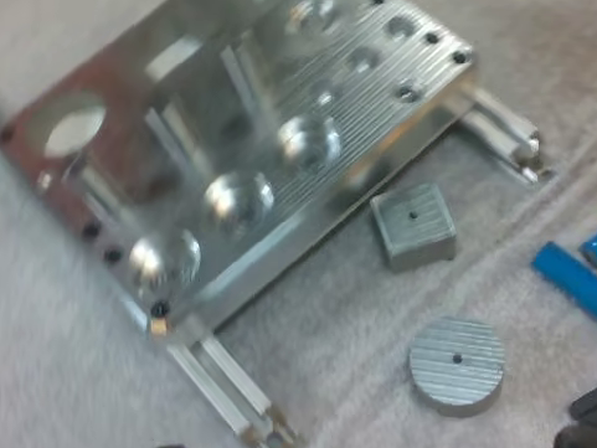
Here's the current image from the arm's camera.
Could you estimate how far the square grey block at (413, 226) is from the camera? No need to be exact. Write numbers in words.
Answer: forty-three centimetres
I'd like the distance from the camera to the round grey disc at (457, 366). No need to be exact. Write numbers in words.
Answer: thirty-nine centimetres
How far do you reckon the square grey block at (413, 226) is from the round grey disc at (457, 366)? No need to be exact. Write numbers in words.
Answer: nine centimetres
How far back from the lens is the surface at (484, 303)? No need to be exact. Write numbers in words.
Answer: forty-three centimetres
